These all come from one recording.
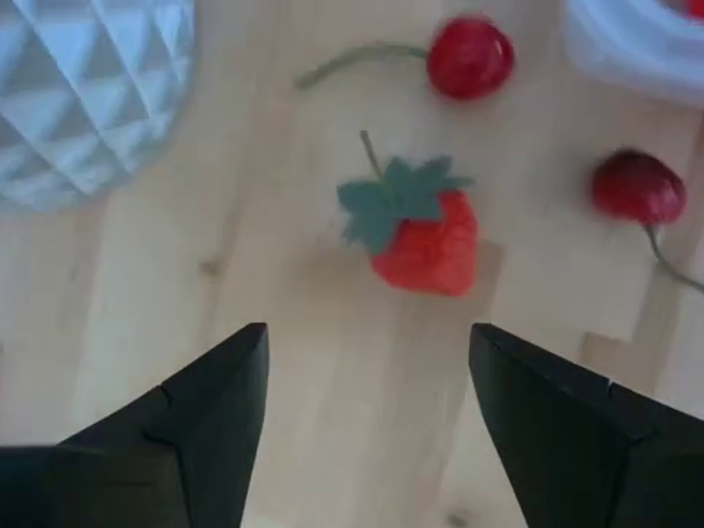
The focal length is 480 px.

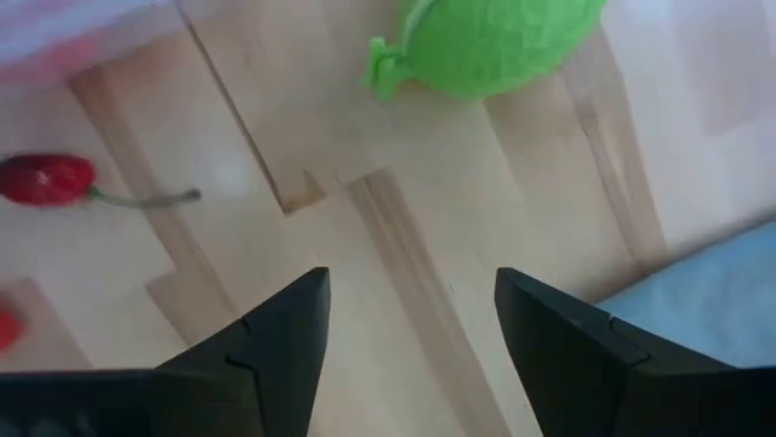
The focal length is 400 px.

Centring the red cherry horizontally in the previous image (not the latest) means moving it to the left.
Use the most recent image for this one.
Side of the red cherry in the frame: left.
